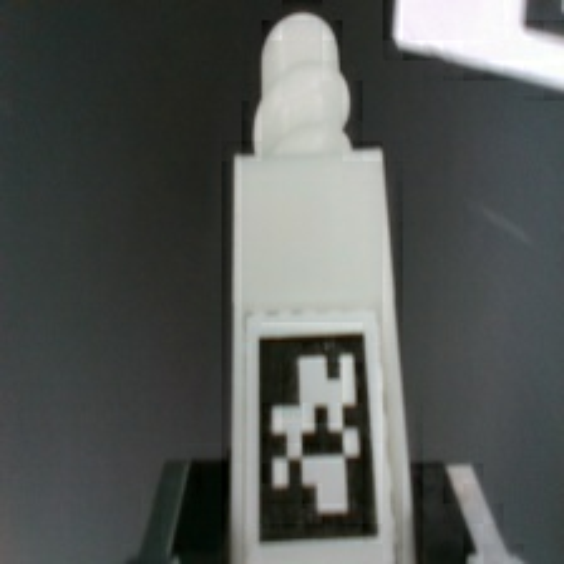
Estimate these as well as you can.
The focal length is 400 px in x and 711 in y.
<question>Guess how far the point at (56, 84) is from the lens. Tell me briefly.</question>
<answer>Maybe 0.146 m.</answer>
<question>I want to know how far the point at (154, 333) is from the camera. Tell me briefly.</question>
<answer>Maybe 0.148 m.</answer>
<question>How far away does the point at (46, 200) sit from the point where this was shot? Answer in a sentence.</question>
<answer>Its depth is about 0.145 m.</answer>
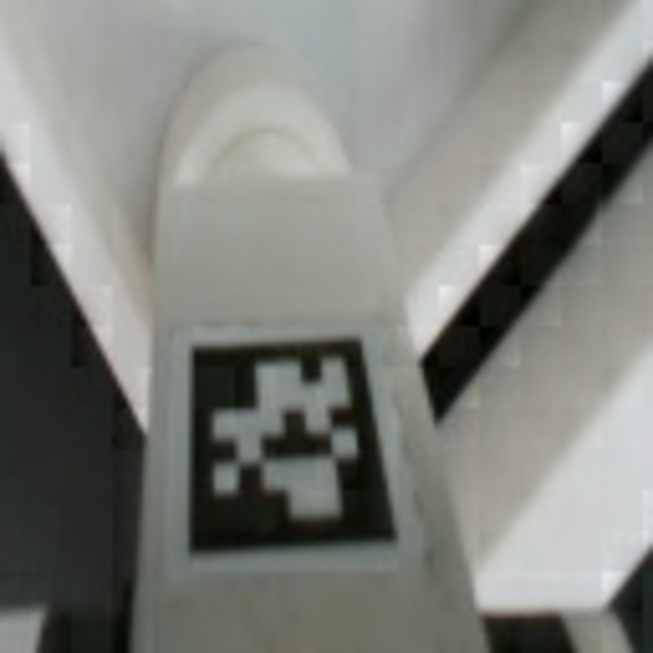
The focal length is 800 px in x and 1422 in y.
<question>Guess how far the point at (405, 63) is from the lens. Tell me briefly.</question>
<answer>Maybe 0.159 m.</answer>
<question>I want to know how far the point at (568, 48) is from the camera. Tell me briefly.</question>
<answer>Maybe 0.151 m.</answer>
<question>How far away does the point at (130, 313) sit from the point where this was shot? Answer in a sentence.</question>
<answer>Its depth is about 0.129 m.</answer>
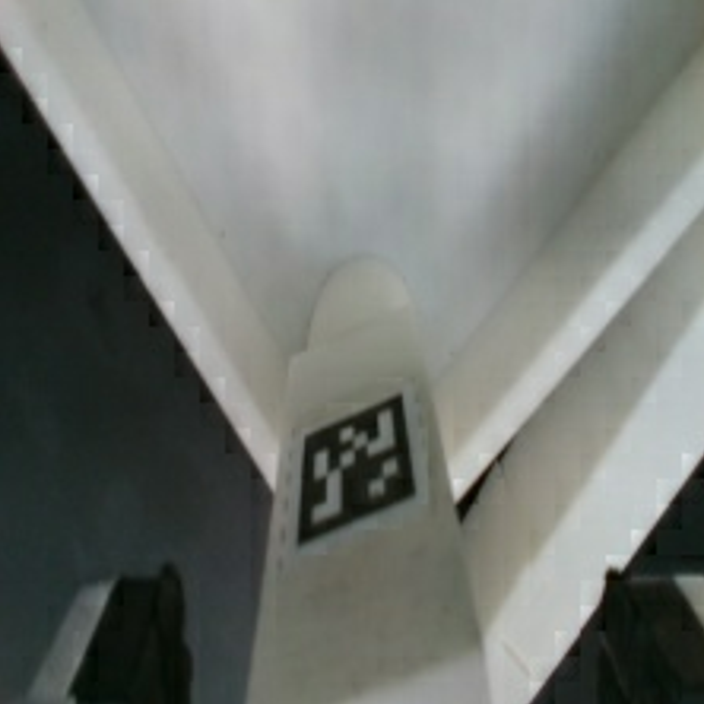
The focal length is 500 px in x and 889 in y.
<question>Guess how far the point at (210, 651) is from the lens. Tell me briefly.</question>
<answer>Maybe 0.176 m.</answer>
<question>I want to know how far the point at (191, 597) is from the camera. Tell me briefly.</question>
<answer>Maybe 0.171 m.</answer>
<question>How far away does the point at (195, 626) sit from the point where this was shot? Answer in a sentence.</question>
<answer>Its depth is about 0.173 m.</answer>
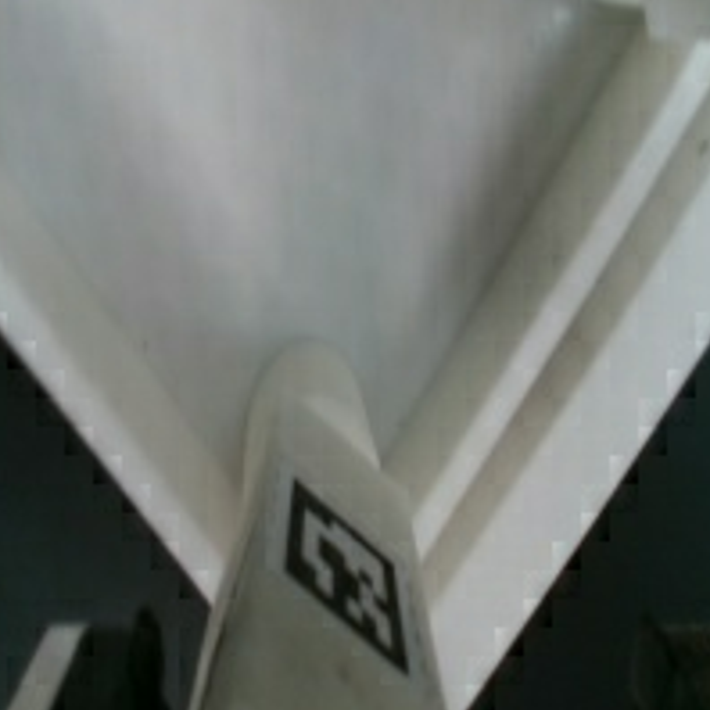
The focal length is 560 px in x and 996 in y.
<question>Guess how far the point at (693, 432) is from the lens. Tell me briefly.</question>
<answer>Maybe 0.180 m.</answer>
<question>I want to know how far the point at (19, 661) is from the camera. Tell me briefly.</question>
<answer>Maybe 0.158 m.</answer>
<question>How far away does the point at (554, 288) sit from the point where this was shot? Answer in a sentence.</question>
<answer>Its depth is about 0.137 m.</answer>
